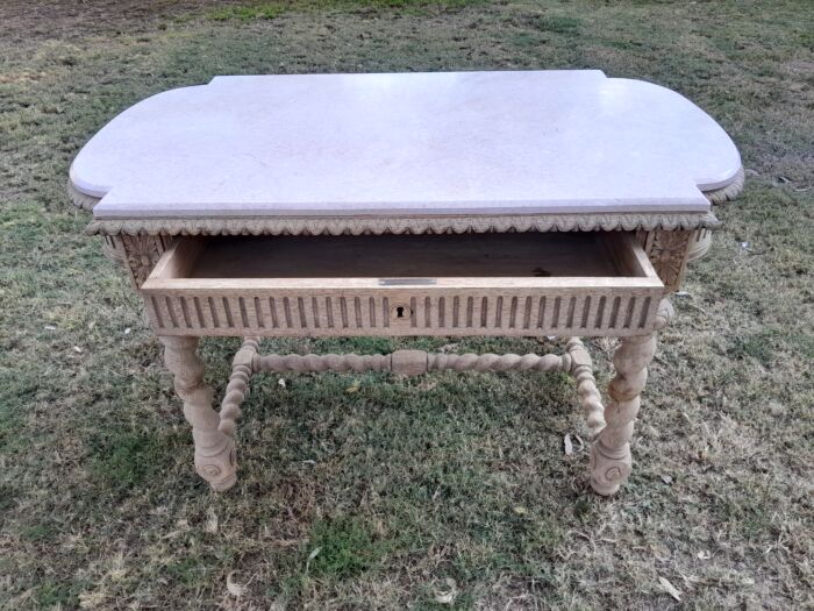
From the camera's viewpoint, the farther of the drawer front at (401, 300) and the scrolled foot at (609, 468) is the scrolled foot.
At full length, the marble table top measures close to 3.9 ft.
The distance of the console table at (408, 224) from the drawer front at (401, 300) is about 0.4 ft.
The scrolled foot at (609, 468) is approximately 0.3 ft in width.
The straight-line distance between the marble table top at (405, 149) and the scrolled foot at (609, 468) is 2.5 ft.
Based on the photo, the length of the drawer front at (401, 300) is estimated at 2.8 ft.
